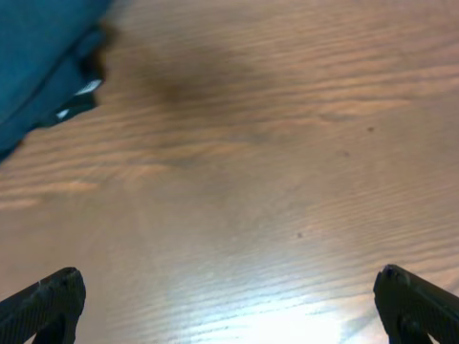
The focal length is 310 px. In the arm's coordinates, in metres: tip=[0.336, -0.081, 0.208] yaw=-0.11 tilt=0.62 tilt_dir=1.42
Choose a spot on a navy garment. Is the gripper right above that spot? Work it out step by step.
Navy garment: at (9, 49)
Where the gripper would land: (222, 241)
Gap right in the picture ≈ -0.164 m
Gap up in the picture ≈ 0.145 m
Picture right, in the arm's axes = (cos(yaw), sin(yaw)) = (cos(-0.11), sin(-0.11)) = (0.994, -0.110)
Picture up, in the arm's axes = (-sin(yaw), cos(yaw)) = (0.110, 0.994)
Move = gap right × picture right + gap up × picture up = -0.164 × (0.994, -0.110) + 0.145 × (0.110, 0.994) = (-0.147, 0.162) m
Goal = tip + move = (0.336, -0.081) + (-0.147, 0.162) = (0.189, 0.081) m
Length of the move = √((-0.147)² + 0.162²) = 0.219 m
Lined up (within 0.02 m)? 0.219 ≥ 0.02, so no
